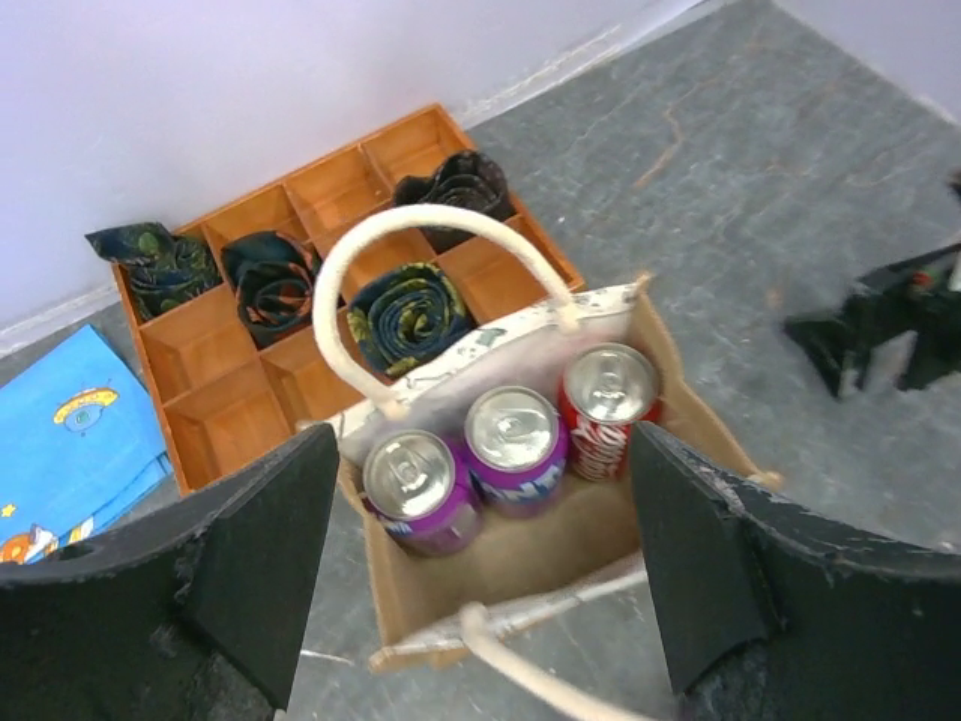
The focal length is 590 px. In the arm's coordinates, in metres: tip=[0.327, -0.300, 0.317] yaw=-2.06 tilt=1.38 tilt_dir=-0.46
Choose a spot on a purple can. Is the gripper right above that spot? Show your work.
Purple can: pixel (515, 434)
Spot straight below the gripper: (535, 589)
Error right in the image: about -0.004 m
Error up in the image: about 0.073 m
Image right, in the arm's axes = (cos(yaw), sin(yaw)) = (cos(-2.06), sin(-2.06)) = (-0.470, -0.883)
Image up, in the arm's axes = (-sin(yaw), cos(yaw)) = (0.883, -0.470)
Move = error right * image right + error up * image up = -0.004 * (-0.470, -0.883) + 0.073 * (0.883, -0.470) = (0.066, -0.031) m
Goal = tip + move = (0.327, -0.300) + (0.066, -0.031) = (0.393, -0.331) m
Length of the move = sqrt(0.066^2 + (-0.031)^2) = 0.073 m
Lined up (within 0.02 m)? 0.073 >= 0.02, so no
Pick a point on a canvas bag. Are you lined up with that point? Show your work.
Canvas bag: pixel (538, 567)
Spot straight below the gripper: (535, 589)
Error right in the image: about 0.002 m
Error up in the image: about 0.015 m
Image right, in the arm's axes = (cos(yaw), sin(yaw)) = (cos(-2.06), sin(-2.06)) = (-0.470, -0.883)
Image up, in the arm's axes = (-sin(yaw), cos(yaw)) = (0.883, -0.470)
Move = error right * image right + error up * image up = 0.002 * (-0.470, -0.883) + 0.015 * (0.883, -0.470) = (0.012, -0.009) m
Goal = tip + move = (0.327, -0.300) + (0.012, -0.009) = (0.339, -0.309) m
Length of the move = sqrt(0.012^2 + (-0.009)^2) = 0.015 m
Lined up (within 0.02 m)? 0.015 < 0.02, so yes
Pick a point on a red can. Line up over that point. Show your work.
Red can: pixel (608, 383)
Spot straight below the gripper: (535, 589)
Error right in the image: about 0.053 m
Error up in the image: about 0.102 m
Image right, in the arm's axes = (cos(yaw), sin(yaw)) = (cos(-2.06), sin(-2.06)) = (-0.470, -0.883)
Image up, in the arm's axes = (-sin(yaw), cos(yaw)) = (0.883, -0.470)
Move = error right * image right + error up * image up = 0.053 * (-0.470, -0.883) + 0.102 * (0.883, -0.470) = (0.065, -0.095) m
Goal = tip + move = (0.327, -0.300) + (0.065, -0.095) = (0.392, -0.395) m
Length of the move = sqrt(0.065^2 + (-0.095)^2) = 0.115 m
Lined up to begin with (within 0.02 m)? 0.115 >= 0.02, so no
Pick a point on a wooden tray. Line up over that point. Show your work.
Wooden tray: pixel (231, 398)
Spot straight below the gripper: (535, 589)
Error right in the image: about -0.249 m
Error up in the image: about 0.153 m
Image right, in the arm's axes = (cos(yaw), sin(yaw)) = (cos(-2.06), sin(-2.06)) = (-0.470, -0.883)
Image up, in the arm's axes = (-sin(yaw), cos(yaw)) = (0.883, -0.470)
Move = error right * image right + error up * image up = -0.249 * (-0.470, -0.883) + 0.153 * (0.883, -0.470) = (0.252, 0.148) m
Goal = tip + move = (0.327, -0.300) + (0.252, 0.148) = (0.579, -0.152) m
Length of the move = sqrt(0.252^2 + 0.148^2) = 0.292 m
Lined up to begin with (within 0.02 m)? 0.292 >= 0.02, so no
